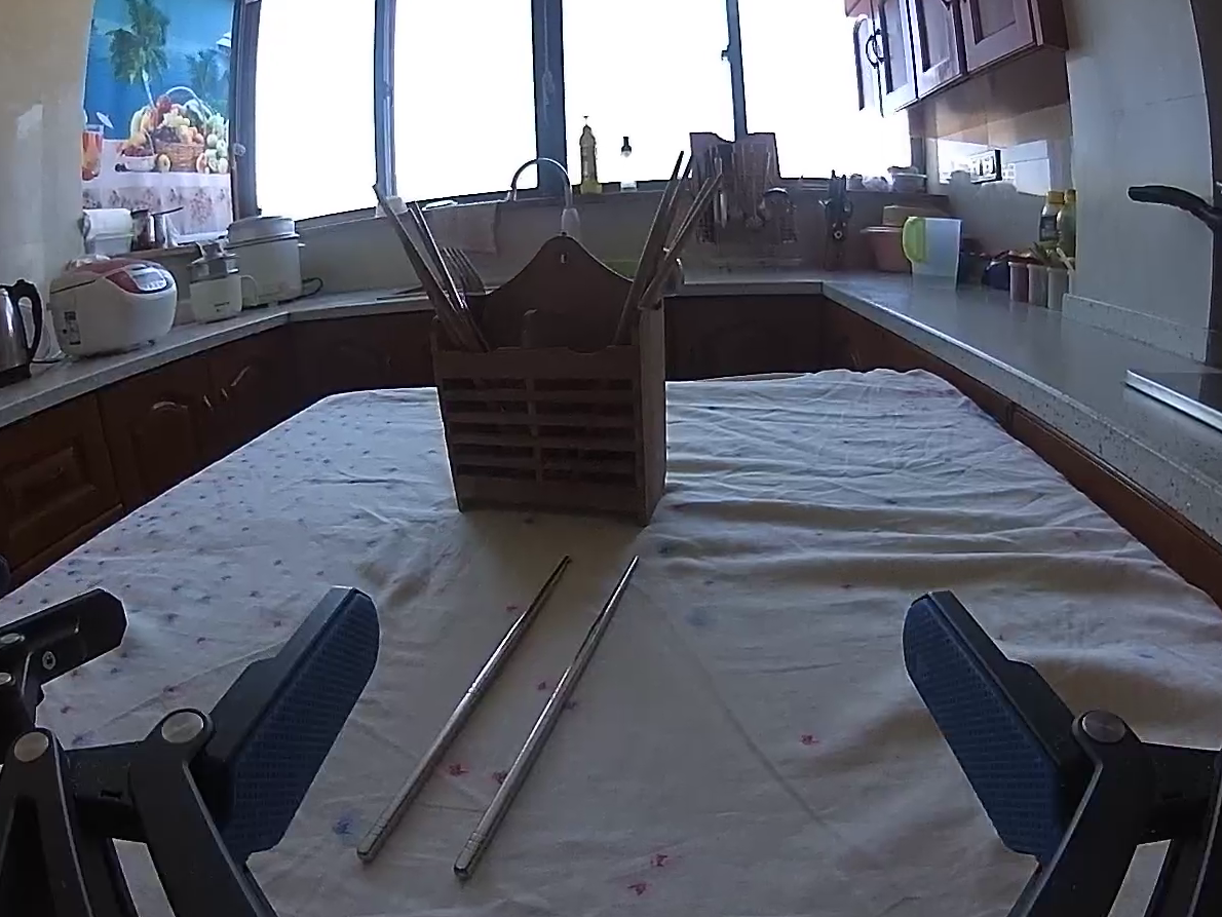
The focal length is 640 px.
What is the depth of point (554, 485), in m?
0.42
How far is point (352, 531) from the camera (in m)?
0.40
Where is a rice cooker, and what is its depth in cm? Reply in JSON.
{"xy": [118, 304], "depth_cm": 102.2}
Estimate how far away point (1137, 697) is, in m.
0.19
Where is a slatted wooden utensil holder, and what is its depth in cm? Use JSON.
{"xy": [551, 420], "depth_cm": 40.6}
